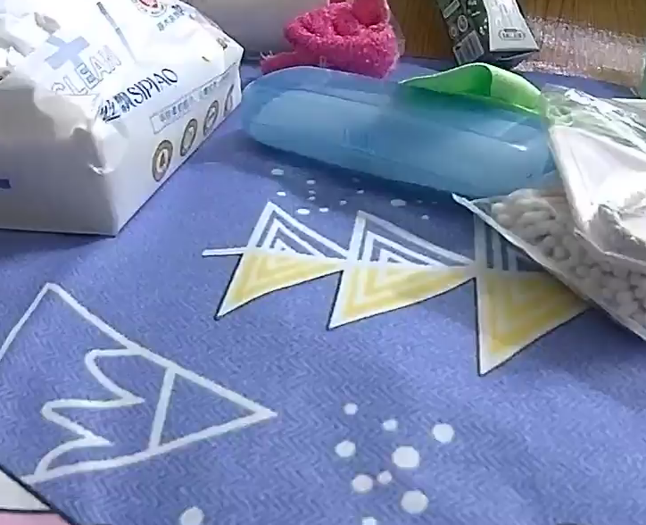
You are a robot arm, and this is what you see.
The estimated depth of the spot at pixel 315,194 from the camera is 26.8 centimetres.
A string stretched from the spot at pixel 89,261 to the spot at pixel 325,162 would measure 10.3 centimetres.
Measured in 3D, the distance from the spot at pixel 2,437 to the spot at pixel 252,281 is 9.3 centimetres.
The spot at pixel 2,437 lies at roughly 16.2 centimetres from the camera.
